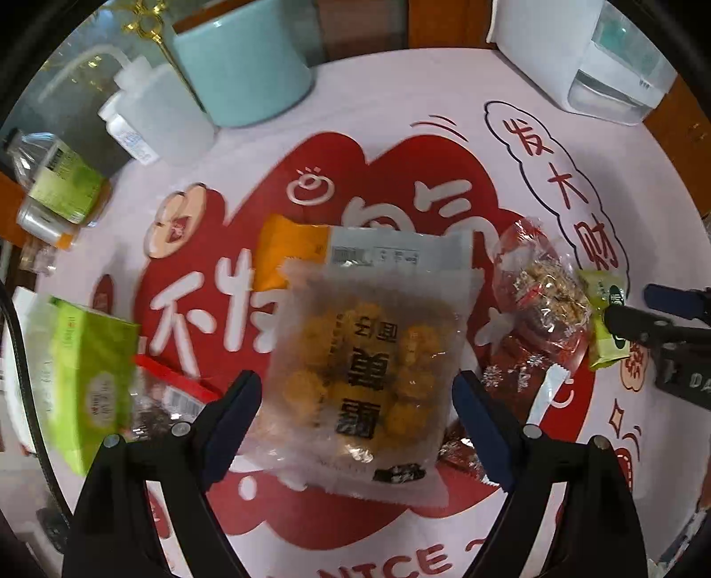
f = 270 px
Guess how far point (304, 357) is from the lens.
around 11.5 centimeters
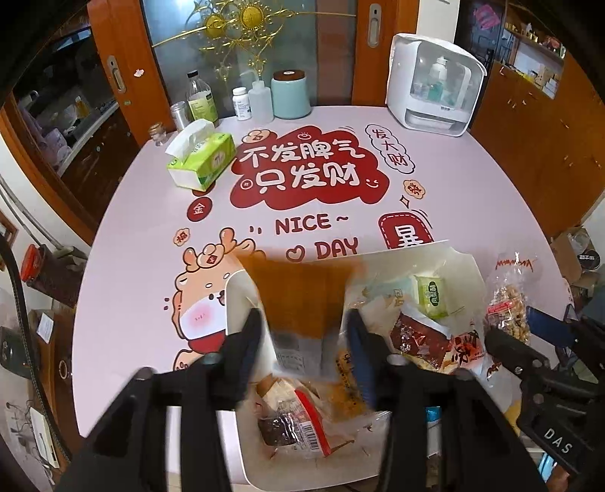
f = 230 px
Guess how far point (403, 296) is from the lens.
around 30.8 centimeters
